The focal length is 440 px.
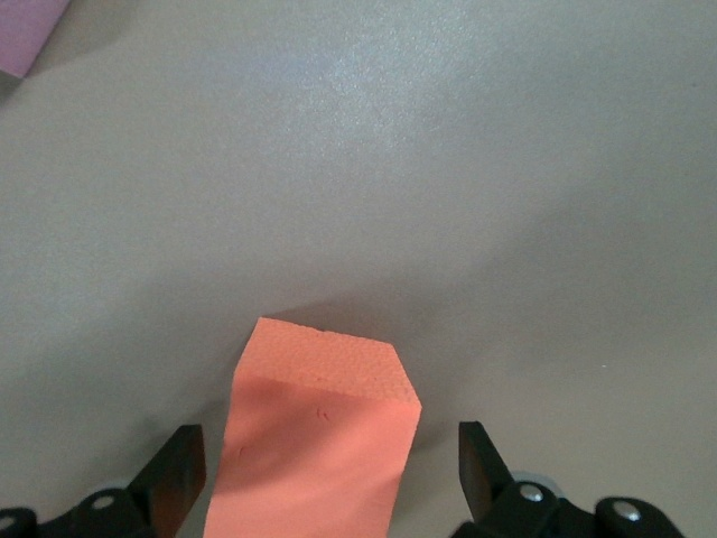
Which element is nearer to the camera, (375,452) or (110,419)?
(375,452)

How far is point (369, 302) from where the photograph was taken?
19.0 centimetres

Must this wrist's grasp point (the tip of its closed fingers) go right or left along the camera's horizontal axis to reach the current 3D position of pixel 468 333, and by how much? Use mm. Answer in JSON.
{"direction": "right", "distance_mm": 60}

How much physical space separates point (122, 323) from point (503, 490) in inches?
6.22

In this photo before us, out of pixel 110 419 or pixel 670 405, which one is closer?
pixel 110 419

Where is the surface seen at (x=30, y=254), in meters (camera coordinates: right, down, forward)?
(-0.134, -0.006, 0.174)

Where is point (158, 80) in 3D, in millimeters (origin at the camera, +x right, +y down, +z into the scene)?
(-79, -75, 168)

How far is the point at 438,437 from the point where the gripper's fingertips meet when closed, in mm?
64

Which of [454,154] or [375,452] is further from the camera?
[454,154]

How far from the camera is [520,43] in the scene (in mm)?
179

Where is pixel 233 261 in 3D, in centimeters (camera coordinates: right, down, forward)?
(-5.3, -0.4, 18.2)

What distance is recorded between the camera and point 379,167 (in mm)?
181

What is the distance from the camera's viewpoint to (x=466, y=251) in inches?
7.49

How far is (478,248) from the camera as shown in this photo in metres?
0.190

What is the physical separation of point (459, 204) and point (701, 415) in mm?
165

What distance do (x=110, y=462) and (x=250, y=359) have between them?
0.106 metres

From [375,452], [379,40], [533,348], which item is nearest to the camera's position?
[375,452]

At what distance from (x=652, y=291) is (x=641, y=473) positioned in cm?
9.3

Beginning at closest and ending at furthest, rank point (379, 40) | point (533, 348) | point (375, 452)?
point (375, 452)
point (379, 40)
point (533, 348)

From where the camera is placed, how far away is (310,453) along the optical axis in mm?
132

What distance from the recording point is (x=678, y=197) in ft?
0.642

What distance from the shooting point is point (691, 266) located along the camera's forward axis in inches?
7.92

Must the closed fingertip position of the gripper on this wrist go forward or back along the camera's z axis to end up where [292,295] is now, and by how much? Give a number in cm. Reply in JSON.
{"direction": "forward", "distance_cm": 2.3}

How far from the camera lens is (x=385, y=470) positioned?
13.6cm

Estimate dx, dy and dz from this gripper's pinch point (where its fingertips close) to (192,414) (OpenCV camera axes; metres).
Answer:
(-0.064, 0.003, 0.026)

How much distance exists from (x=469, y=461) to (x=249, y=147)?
0.141m

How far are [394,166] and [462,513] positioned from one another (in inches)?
6.64
